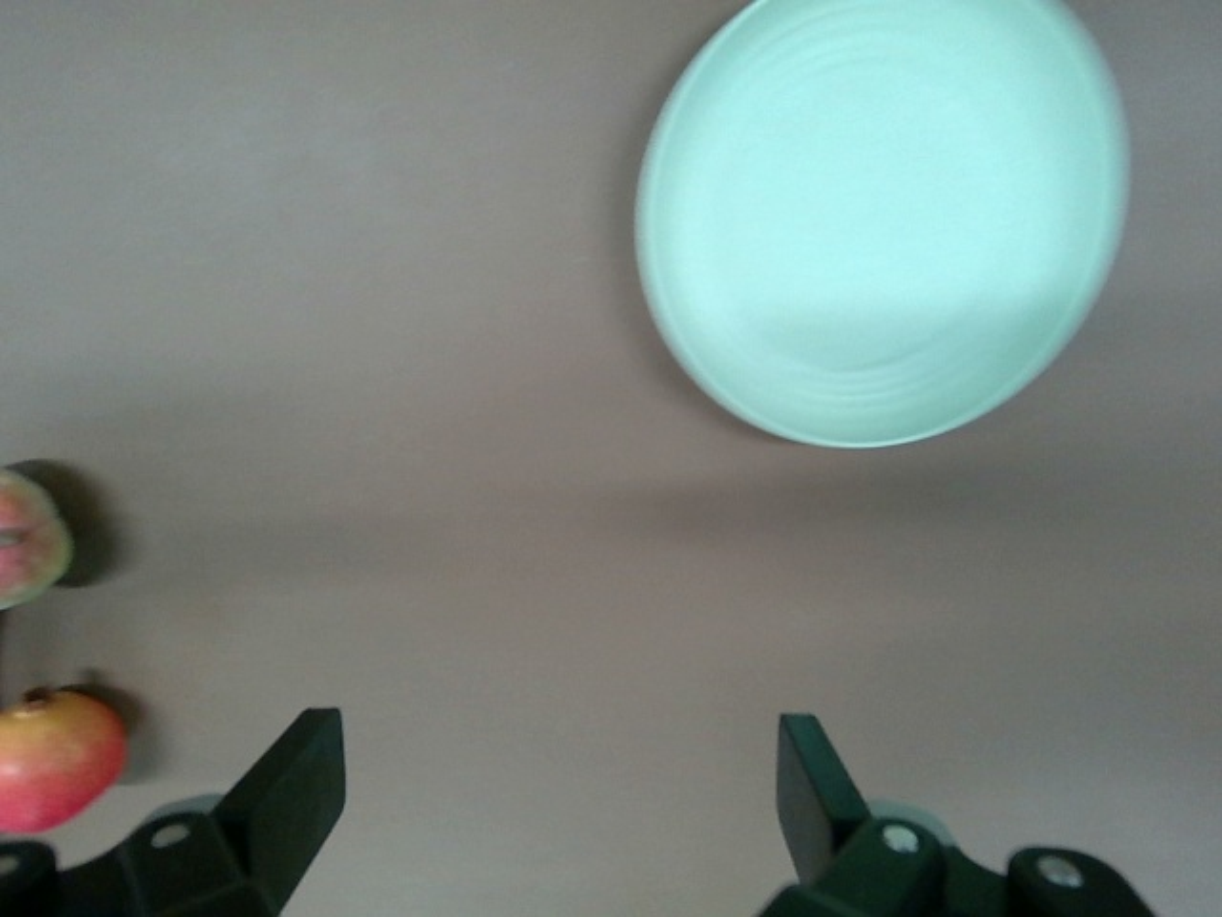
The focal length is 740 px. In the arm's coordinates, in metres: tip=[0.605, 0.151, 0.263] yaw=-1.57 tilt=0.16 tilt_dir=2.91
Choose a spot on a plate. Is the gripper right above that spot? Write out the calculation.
Plate: at (884, 190)
Spot straight below the gripper: (609, 441)
Error right in the image ≈ 0.141 m
Error up in the image ≈ 0.131 m
Image right, in the arm's axes = (cos(yaw), sin(yaw)) = (cos(-1.57), sin(-1.57)) = (0.001, -1.000)
Image up, in the arm's axes = (-sin(yaw), cos(yaw)) = (1.000, 0.001)
Move = error right × image right + error up × image up = 0.141 × (0.001, -1.000) + 0.131 × (1.000, 0.001) = (0.131, -0.141) m
Goal = tip + move = (0.605, 0.151) + (0.131, -0.141) = (0.736, 0.010) m
Length of the move = √(0.131² + (-0.141)²) = 0.192 m
Lined up (within 0.02 m)? 0.192 ≥ 0.02, so no
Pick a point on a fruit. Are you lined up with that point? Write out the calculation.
Fruit: at (62, 736)
Spot straight below the gripper: (609, 441)
Error right in the image ≈ -0.322 m
Error up in the image ≈ -0.166 m
Image right, in the arm's axes = (cos(yaw), sin(yaw)) = (cos(-1.57), sin(-1.57)) = (0.001, -1.000)
Image up, in the arm's axes = (-sin(yaw), cos(yaw)) = (1.000, 0.001)
Move = error right × image right + error up × image up = -0.322 × (0.001, -1.000) + (-0.166) × (1.000, 0.001) = (-0.166, 0.322) m
Goal = tip + move = (0.605, 0.151) + (-0.166, 0.322) = (0.439, 0.473) m
Length of the move = √((-0.166)² + 0.322²) = 0.362 m
Lined up (within 0.02 m)? 0.362 ≥ 0.02, so no
